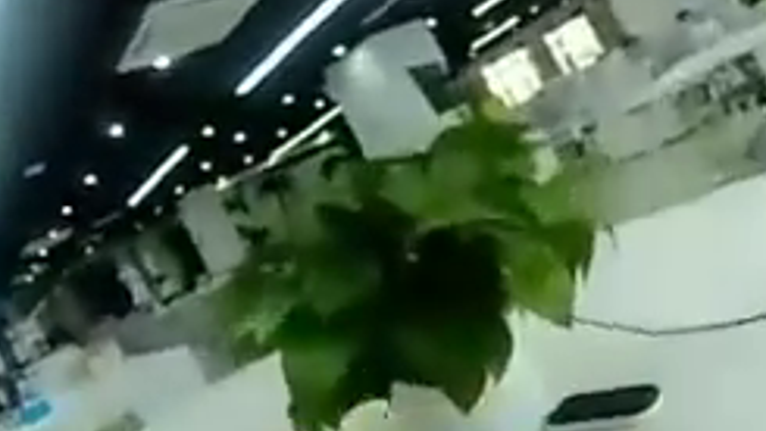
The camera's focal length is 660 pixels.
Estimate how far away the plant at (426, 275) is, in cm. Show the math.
Actual size ~ 29.9 cm
Edge pixels: (237, 336), (594, 221)
Size in pixels = sqrt((594 - 237)**2 + (336 - 221)**2) = 375 px
Distance = focal length * actual size / size in pixels = 660 * 29.9 / 375 = 52.6 cm
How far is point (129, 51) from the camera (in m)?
4.00
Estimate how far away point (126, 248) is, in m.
5.11
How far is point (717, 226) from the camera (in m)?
0.89
